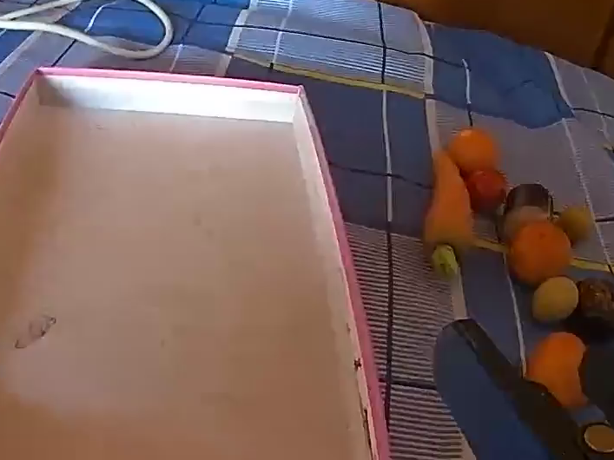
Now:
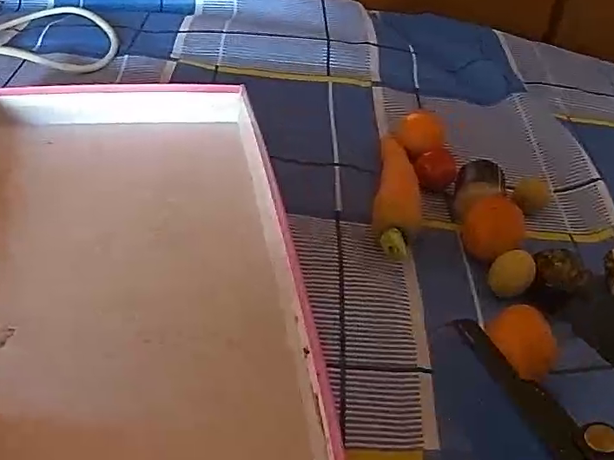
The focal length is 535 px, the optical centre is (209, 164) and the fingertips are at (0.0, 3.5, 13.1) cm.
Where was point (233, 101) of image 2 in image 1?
[289, 101]
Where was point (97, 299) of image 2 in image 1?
[142, 293]
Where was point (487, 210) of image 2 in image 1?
[535, 234]
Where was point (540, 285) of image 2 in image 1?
[581, 314]
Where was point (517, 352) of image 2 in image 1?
[555, 375]
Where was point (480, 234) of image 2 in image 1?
[527, 258]
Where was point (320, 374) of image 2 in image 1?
[371, 388]
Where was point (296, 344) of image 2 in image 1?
[346, 355]
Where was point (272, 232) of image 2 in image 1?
[326, 238]
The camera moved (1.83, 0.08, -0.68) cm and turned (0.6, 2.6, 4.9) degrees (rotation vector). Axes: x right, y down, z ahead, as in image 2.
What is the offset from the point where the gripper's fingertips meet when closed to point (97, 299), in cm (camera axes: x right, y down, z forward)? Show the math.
In image 1: (142, 293)
Lens distortion: too large to triangulate
Depth ≈ 25.8 cm
Right of the camera ≈ -5.6 cm
Down from the camera ≈ 6.8 cm
From the fingertips = (right, down, depth) - fingertips = (-5.6, 6.8, 25.8) - (0.0, 3.5, 13.1) = (-5.6, 3.3, 12.7) cm
Between the fingers? no
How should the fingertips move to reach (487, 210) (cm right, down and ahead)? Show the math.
In image 1: (535, 234)
Lens distortion: too large to triangulate
Depth ≈ 28.4 cm
Right of the camera ≈ 16.4 cm
Down from the camera ≈ 2.7 cm
From the fingertips = (right, down, depth) - fingertips = (16.4, 2.7, 28.4) - (0.0, 3.5, 13.1) = (16.4, -0.8, 15.3) cm
Between the fingers? no
